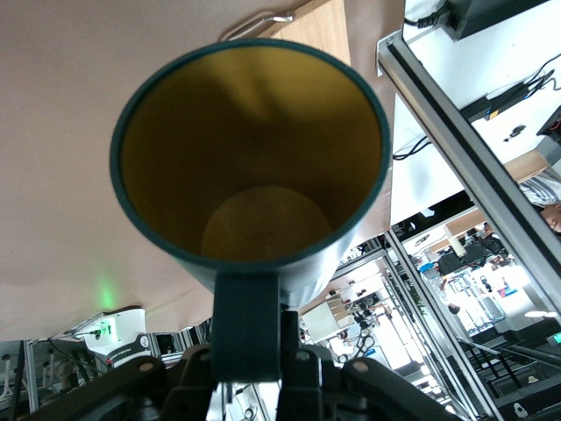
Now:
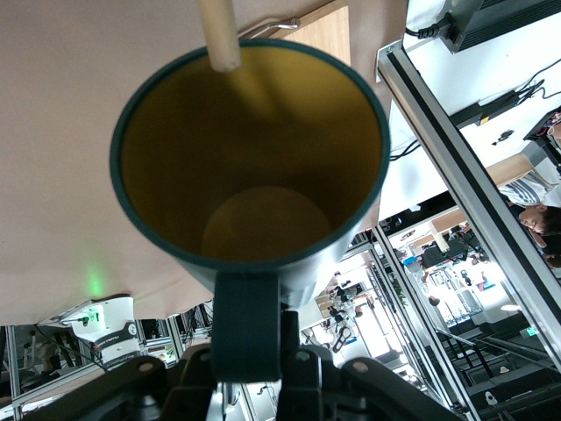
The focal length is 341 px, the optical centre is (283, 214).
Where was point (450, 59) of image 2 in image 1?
[453, 49]
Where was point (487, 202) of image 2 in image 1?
[499, 187]
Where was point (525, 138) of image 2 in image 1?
[538, 133]
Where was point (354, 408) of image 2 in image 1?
on the gripper
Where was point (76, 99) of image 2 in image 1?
[75, 101]
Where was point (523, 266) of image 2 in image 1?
[542, 252]
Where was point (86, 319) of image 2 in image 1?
[98, 332]
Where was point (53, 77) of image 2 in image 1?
[52, 79]
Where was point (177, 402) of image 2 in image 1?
on the gripper
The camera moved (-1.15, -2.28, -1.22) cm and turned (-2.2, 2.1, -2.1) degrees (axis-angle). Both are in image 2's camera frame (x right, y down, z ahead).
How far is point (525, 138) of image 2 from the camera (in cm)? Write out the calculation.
Match in image 1: (538, 133)
Lens distortion: small
With the camera's turn undone = (538, 133) rotated by (2.2, -2.1, 2.1) degrees = (524, 130)
Parallax in y = 130 - 138 = -8 px, too small to triangulate
Depth ≈ 130.0 cm
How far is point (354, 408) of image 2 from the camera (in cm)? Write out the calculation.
Match in image 1: it moves with the camera, so can't triangulate
Depth ≈ 10.5 cm
